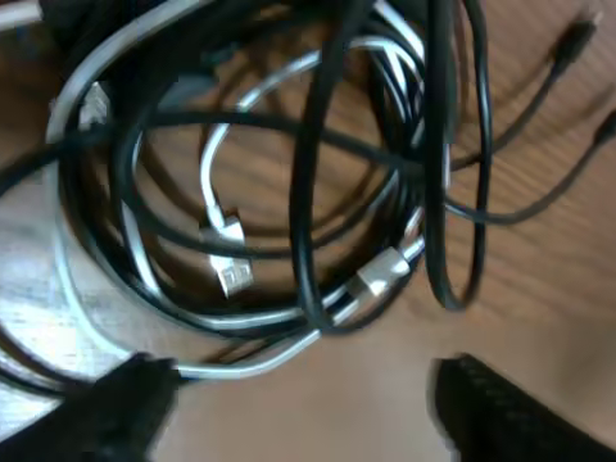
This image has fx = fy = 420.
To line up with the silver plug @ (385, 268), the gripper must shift right.
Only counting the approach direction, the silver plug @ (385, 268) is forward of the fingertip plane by 7.6 cm.
